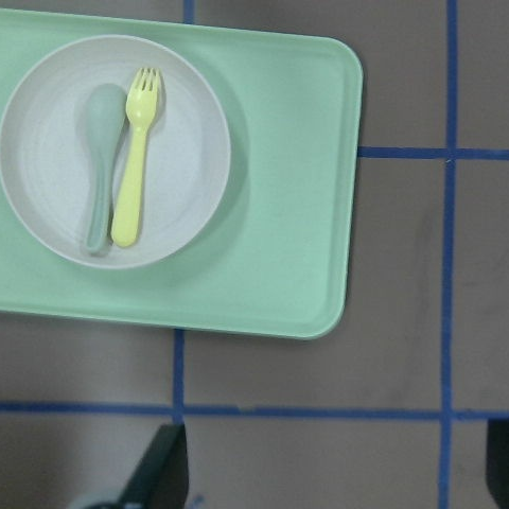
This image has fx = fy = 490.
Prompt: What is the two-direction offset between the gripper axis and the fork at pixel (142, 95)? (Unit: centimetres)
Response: The alignment correction needed for the fork at pixel (142, 95) in the tool frame is 15.0 cm to the left and 17.0 cm up.

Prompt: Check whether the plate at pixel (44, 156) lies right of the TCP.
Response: No.

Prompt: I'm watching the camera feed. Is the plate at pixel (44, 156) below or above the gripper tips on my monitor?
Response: The plate at pixel (44, 156) appears above the gripper tips in the shot.

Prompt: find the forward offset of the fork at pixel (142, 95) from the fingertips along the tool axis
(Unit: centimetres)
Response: Approx. 29.0 cm.

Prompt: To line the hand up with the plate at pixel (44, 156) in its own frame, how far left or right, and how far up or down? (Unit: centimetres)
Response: You'd move 24.1 cm to the left and 11.8 cm up.

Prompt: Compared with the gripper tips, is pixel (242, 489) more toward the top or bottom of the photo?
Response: Pixel (242, 489) is nearer the bottom of the photo than the gripper tips.

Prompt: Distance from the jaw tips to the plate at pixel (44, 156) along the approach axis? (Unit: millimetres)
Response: About 291 mm, forward only.

